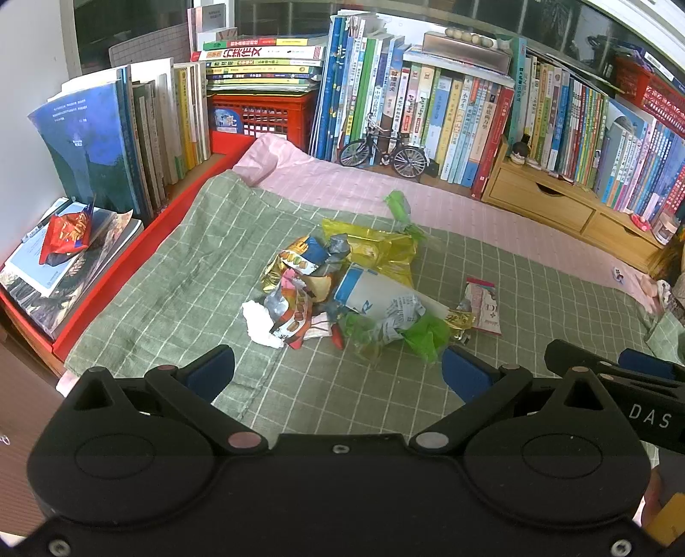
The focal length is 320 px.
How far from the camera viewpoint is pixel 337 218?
495mm

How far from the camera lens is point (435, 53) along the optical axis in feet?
1.502

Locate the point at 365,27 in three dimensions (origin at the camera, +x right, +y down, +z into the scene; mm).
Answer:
(43, -418, 432)

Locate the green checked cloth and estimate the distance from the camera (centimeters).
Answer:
[180,274], 37.0 centimeters

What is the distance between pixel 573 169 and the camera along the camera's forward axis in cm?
52.2

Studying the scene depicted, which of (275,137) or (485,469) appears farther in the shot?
(275,137)

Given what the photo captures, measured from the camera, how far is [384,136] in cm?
58.1

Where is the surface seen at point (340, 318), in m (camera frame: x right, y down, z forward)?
(0.000, 0.052, 0.357)

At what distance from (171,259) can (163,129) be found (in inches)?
10.62

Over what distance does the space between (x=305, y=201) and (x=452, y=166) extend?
0.313 m

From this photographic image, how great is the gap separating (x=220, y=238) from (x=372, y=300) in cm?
23.4

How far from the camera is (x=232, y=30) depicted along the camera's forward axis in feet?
1.986

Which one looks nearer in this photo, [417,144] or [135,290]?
[135,290]

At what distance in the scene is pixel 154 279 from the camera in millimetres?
352

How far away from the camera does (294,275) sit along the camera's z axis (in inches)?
13.80

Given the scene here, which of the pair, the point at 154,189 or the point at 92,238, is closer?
the point at 92,238

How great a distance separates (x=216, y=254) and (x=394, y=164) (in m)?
0.387

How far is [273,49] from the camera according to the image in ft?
1.575
